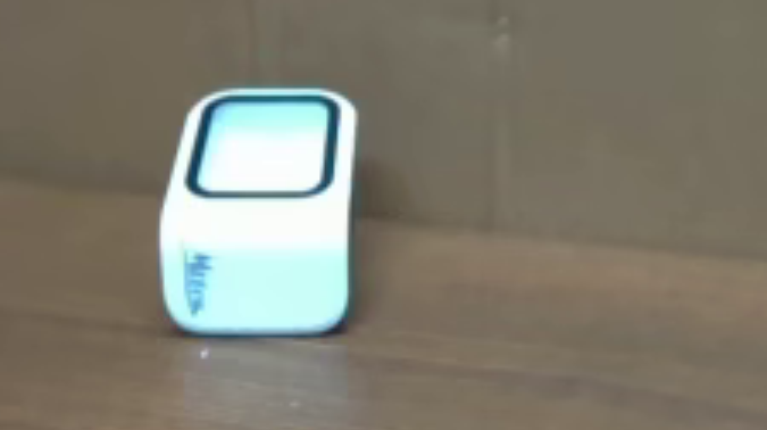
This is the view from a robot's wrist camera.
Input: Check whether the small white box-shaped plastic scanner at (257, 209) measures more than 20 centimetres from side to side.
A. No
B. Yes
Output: A
